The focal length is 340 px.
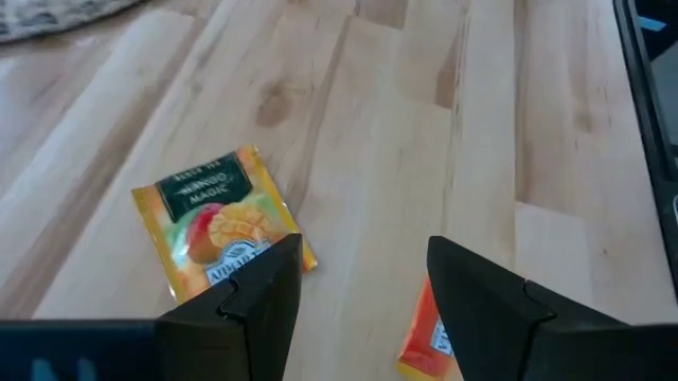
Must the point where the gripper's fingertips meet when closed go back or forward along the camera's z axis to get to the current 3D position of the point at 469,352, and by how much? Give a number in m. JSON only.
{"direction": "back", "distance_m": 0.029}

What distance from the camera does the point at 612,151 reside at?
9.11 inches

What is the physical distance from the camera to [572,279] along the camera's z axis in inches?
7.35

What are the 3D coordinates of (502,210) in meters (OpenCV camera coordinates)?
(0.094, 0.010, 0.200)

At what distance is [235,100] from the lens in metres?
0.209

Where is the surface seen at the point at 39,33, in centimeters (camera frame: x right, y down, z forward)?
(-18.3, -9.8, 20.7)

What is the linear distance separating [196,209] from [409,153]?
0.407 ft

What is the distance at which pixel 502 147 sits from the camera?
0.722 ft

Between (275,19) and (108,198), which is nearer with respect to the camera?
(108,198)

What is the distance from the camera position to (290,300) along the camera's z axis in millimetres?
87

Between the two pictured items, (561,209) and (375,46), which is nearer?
(561,209)

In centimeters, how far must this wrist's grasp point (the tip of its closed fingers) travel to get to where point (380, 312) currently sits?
6.9

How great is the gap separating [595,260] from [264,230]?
186mm

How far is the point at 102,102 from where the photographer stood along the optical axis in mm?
196

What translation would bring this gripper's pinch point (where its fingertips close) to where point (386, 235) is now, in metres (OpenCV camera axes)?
(0.014, 0.003, 0.074)

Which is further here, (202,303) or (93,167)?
(93,167)

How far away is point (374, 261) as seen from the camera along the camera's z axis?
177mm

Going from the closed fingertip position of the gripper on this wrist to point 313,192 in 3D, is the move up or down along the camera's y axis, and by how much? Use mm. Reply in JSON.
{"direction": "up", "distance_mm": 20}

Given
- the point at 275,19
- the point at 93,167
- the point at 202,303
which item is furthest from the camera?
the point at 275,19

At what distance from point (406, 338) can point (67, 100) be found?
0.741 feet

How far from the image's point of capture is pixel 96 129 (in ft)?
0.618

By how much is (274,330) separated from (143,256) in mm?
121

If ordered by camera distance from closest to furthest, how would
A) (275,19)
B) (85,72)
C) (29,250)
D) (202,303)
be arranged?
(202,303)
(29,250)
(85,72)
(275,19)

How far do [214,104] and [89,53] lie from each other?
86 millimetres

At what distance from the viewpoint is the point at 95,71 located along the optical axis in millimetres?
205

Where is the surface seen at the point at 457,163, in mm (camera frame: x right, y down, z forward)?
(71, -18, 210)

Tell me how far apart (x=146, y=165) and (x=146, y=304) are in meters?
0.073
